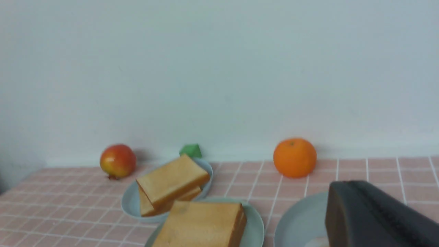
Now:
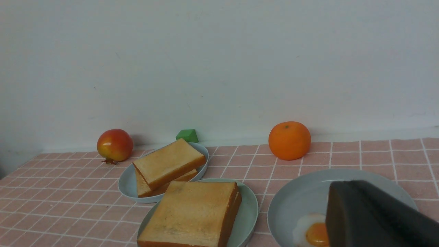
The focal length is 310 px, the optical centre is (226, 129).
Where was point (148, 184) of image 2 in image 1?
[151, 202]
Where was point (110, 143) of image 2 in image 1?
[113, 159]
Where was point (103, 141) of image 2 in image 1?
[106, 158]
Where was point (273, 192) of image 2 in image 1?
[279, 214]
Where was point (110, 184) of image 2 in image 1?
[113, 202]
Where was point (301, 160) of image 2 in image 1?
[307, 178]
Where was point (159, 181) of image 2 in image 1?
[163, 200]
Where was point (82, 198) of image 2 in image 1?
[84, 216]
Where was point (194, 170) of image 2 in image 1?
[198, 188]
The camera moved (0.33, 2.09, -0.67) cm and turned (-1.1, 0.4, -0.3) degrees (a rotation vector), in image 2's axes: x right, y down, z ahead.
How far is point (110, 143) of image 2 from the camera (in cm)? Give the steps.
Match in image 1: (113, 159)
Lens distortion: small
Corrected for the turn = (113, 159) rotated by (1.1, -0.4, 0.3) degrees = (111, 152)
Shift in y = 152 - 143 = 9 px, too small to triangulate
Depth ≈ 70.5 cm
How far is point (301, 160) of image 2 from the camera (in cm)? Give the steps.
Match in image 1: (307, 178)
Lens distortion: small
Corrected for the turn = (307, 178) rotated by (1.1, -0.4, 0.3) degrees = (304, 172)
Shift in y = 172 - 160 = 12 px
Pixels from centre = 172 - 129 = 43 px
Depth = (focal length · move down - pixels from centre · move ahead) / shift = (310 · 2.09 - 43 · (-0.67)) / 12 = (647.9 - (-28.81)) / 12 = 676.71 / 12 = 56.4 cm
